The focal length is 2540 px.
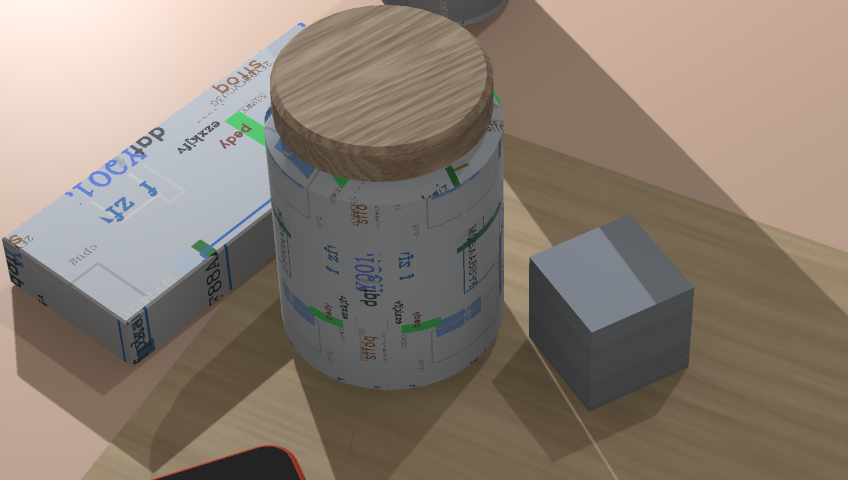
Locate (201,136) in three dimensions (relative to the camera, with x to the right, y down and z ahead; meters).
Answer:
(-0.079, -0.037, 0.904)

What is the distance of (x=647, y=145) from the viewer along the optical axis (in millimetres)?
928

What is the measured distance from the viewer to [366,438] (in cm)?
83.4

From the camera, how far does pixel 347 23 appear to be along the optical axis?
31.80 inches

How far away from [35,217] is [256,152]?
0.266 feet

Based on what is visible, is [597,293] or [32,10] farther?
[32,10]

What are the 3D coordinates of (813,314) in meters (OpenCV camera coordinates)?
(0.133, 0.025, 0.867)

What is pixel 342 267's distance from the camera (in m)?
0.802

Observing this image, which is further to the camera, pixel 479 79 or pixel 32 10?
pixel 32 10

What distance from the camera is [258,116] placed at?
0.910m

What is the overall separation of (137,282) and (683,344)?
0.184 m

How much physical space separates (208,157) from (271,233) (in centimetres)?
3.7

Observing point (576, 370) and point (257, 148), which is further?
point (257, 148)

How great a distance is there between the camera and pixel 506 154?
0.926 metres

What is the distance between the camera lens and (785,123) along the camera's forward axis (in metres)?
0.934

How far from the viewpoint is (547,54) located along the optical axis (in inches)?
37.96

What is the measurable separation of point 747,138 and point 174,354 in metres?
0.227
